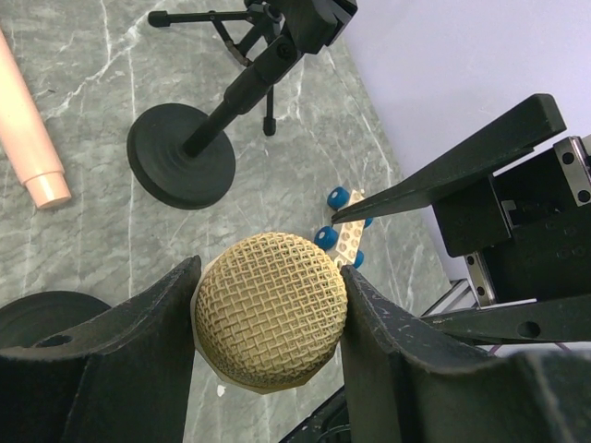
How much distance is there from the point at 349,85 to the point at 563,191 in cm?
47.3

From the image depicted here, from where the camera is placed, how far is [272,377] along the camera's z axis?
0.378 ft

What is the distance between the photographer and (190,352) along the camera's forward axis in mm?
125

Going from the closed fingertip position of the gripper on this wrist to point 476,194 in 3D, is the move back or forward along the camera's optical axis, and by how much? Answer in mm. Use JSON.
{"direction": "forward", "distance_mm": 82}

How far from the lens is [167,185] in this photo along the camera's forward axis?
0.365m

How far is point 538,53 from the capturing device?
51.8 cm

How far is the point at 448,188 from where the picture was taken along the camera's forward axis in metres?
0.226

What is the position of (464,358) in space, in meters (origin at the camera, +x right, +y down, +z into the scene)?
(0.028, 0.023, 0.067)

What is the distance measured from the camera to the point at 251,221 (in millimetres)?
431

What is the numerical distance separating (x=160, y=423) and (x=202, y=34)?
464 millimetres

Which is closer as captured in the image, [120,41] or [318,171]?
[120,41]

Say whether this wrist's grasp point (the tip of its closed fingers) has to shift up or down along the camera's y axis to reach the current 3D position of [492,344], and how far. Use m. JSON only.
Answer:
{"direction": "down", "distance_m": 0.045}

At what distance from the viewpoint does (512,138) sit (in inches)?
7.69

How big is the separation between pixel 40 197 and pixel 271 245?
9.64 inches

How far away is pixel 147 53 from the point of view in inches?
16.17

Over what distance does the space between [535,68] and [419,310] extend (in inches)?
14.14

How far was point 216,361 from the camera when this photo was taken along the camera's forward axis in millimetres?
119

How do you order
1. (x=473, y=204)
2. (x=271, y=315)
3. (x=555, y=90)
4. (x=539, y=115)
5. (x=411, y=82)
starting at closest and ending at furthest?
(x=271, y=315), (x=539, y=115), (x=473, y=204), (x=555, y=90), (x=411, y=82)

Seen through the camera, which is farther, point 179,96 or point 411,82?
point 411,82

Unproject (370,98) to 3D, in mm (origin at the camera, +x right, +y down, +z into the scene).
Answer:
(131, -215, 697)

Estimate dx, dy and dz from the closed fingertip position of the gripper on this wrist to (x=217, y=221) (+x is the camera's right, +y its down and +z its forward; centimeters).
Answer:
(-7.1, -1.8, 25.5)

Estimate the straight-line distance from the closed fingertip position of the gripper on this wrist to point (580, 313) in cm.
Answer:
14.0

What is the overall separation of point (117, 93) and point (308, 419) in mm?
373

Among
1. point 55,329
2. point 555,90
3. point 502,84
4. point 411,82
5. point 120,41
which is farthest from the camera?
point 411,82

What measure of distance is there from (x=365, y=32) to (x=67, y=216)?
56.1 cm

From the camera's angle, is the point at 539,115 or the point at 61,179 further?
the point at 61,179

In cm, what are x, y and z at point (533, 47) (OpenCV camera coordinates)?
(31.0, -22.7, 52.0)
